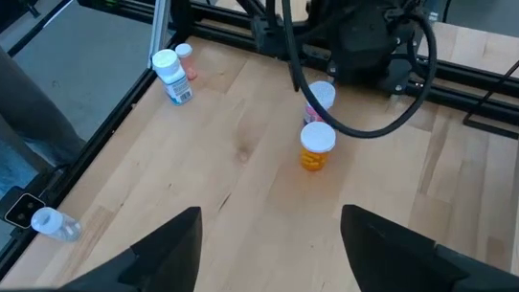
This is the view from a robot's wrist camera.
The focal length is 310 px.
Question: how far do my fingers have to go to hit the white bottle near (52, 223), each way
(in cm) Reply in plain English.
Answer: Estimate: 25.7 cm left, 14.6 cm down and 24.2 cm forward.

Question: Tell me the along-axis distance from the gripper's tips to the white cap near (318, 134). (in cm) Reply in plain English.
Answer: Roughly 30.0 cm.

Question: how far sideways is the white cap near (318, 134) from the tool tip
(in cm) Reply in plain English.
Answer: It's 8.4 cm right.

